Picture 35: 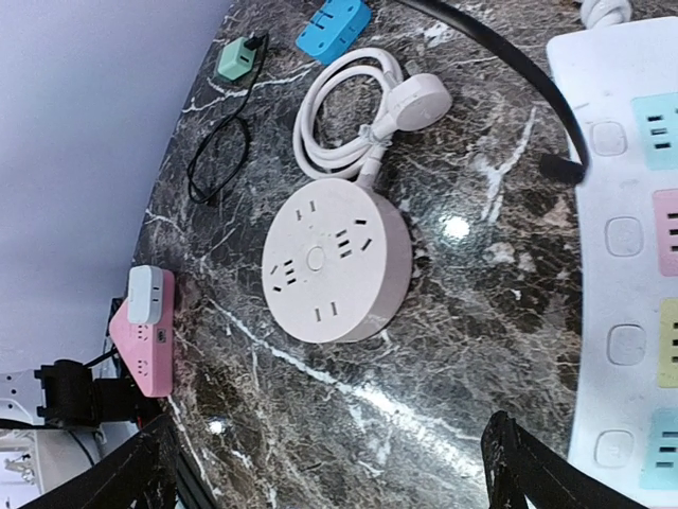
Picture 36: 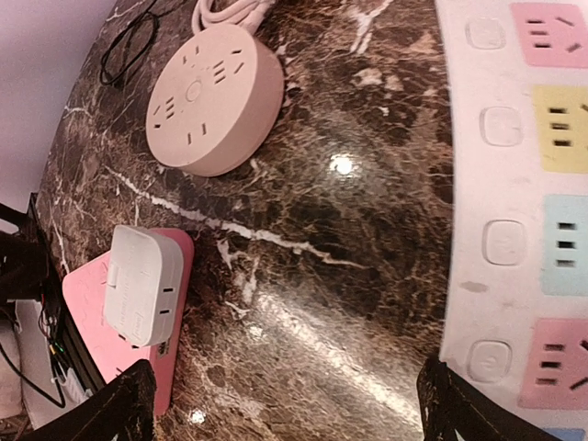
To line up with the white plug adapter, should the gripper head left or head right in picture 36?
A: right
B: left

B

